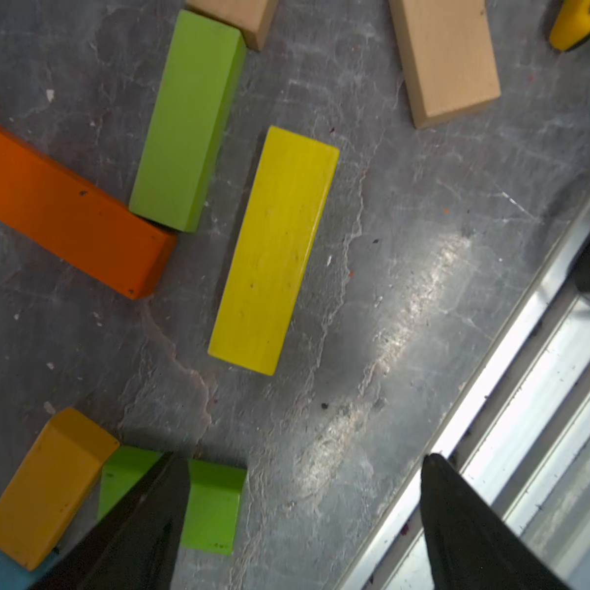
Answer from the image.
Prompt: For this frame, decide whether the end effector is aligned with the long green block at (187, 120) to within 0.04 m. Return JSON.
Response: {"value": false}

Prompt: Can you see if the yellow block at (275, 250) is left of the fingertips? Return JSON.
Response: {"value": true}

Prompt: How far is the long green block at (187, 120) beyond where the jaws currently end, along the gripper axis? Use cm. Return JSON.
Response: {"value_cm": 8}

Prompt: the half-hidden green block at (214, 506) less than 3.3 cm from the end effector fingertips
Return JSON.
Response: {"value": false}

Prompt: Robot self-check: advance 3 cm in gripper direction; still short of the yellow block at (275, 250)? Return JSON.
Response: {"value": true}

